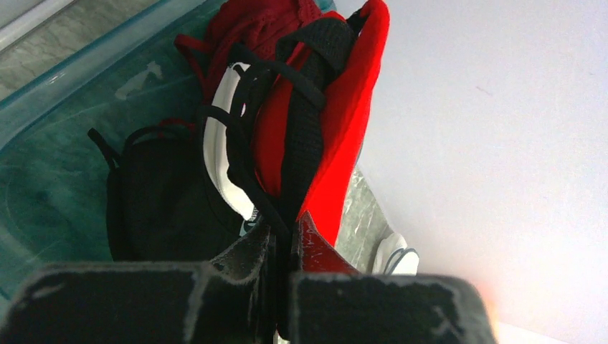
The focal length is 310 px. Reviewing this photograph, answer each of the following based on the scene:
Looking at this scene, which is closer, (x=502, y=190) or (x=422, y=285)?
(x=422, y=285)

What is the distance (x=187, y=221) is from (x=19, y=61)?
0.493 ft

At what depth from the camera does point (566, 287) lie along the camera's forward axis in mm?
609

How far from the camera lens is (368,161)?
1.832 ft

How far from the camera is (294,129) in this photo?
0.121 metres

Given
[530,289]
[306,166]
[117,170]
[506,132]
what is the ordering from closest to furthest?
[306,166], [117,170], [506,132], [530,289]

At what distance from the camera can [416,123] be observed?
0.441 meters

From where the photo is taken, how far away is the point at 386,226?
70.7 centimetres

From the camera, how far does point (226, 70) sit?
0.766 feet

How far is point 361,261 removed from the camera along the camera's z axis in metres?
0.618

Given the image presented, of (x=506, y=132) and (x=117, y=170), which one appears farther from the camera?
(x=506, y=132)

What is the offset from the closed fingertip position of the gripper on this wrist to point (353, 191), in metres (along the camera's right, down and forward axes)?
(0.099, 0.015, 0.420)

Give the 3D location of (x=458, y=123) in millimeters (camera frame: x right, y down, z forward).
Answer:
(206, -67, 409)

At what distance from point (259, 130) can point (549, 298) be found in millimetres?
830

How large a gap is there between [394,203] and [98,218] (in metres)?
0.530

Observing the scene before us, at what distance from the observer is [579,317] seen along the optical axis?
683mm

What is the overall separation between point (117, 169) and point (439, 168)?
44.9cm

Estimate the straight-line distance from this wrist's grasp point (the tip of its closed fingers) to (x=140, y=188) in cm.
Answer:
11.6

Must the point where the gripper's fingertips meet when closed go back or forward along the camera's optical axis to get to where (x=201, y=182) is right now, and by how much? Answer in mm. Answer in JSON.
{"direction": "forward", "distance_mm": 99}

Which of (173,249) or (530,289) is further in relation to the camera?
(530,289)

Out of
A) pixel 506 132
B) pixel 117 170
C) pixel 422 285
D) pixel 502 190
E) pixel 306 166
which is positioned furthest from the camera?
pixel 502 190

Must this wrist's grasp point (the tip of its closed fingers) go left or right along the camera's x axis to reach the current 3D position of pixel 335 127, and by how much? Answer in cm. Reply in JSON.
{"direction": "right", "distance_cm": 1.9}

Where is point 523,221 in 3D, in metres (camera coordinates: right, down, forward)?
(0.365, 0.079, 0.509)

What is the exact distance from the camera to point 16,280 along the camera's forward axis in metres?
0.206

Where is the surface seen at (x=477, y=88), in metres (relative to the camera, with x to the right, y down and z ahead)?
(0.204, -0.100, 0.358)

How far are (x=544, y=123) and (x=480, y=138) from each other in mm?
72

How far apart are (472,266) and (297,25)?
2.239 ft
